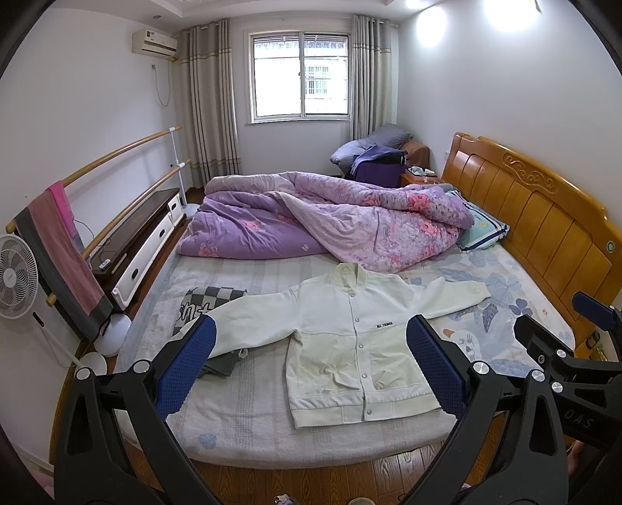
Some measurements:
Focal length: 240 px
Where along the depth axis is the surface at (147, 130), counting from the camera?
~205.7 centimeters.
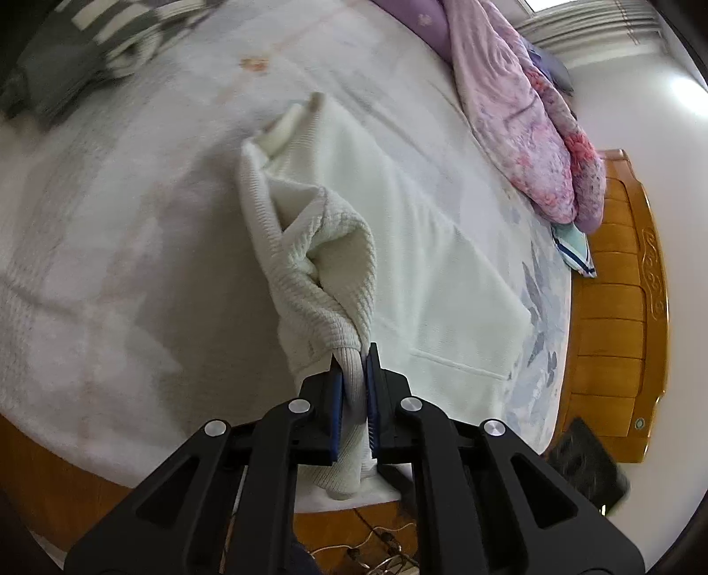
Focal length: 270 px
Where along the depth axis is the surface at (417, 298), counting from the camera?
~31.5 centimeters.
